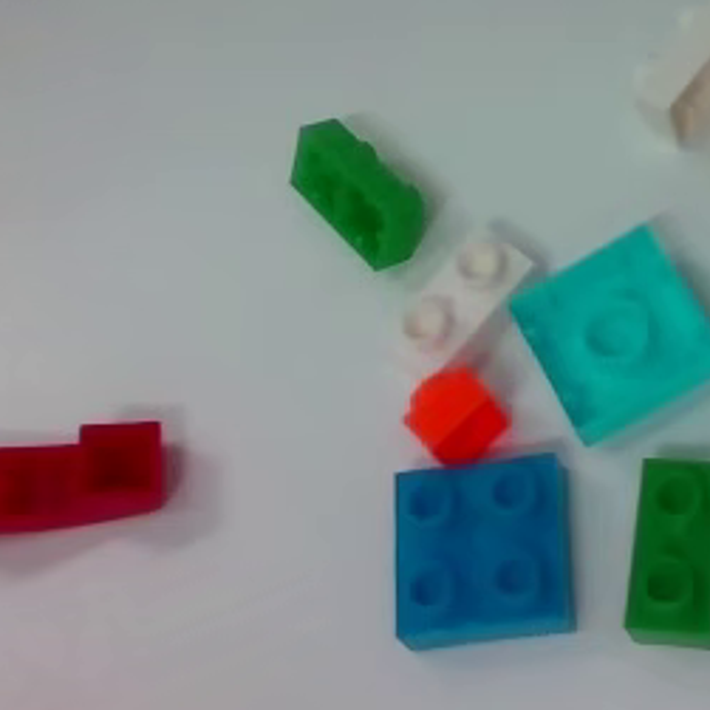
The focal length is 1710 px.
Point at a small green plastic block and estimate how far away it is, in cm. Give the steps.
Location: (352, 188)
Edges: (300, 133), (414, 247)
Size in the image = sqrt((414 - 300)**2 + (247 - 133)**2) = 161 px
Real size ~ 3.5 cm
Distance = focal length * real size / size in the image = 1710 * 3.5 / 161 = 37.2 cm
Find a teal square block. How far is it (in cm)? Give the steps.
Location: (620, 338)
Edges: (578, 260), (659, 406)
Size in the image = sqrt((659 - 578)**2 + (406 - 260)**2) = 167 px
Real size ~ 3.3 cm
Distance = focal length * real size / size in the image = 1710 * 3.3 / 167 = 33.8 cm
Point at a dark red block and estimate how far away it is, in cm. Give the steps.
Location: (12, 490)
Edges: (35, 448), (48, 529)
Size in the image = sqrt((48 - 35)**2 + (529 - 448)**2) = 82 px
Real size ~ 1.6 cm
Distance = focal length * real size / size in the image = 1710 * 1.6 / 82 = 33.4 cm
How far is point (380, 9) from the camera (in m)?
0.387
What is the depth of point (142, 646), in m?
0.329
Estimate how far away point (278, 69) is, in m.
0.387
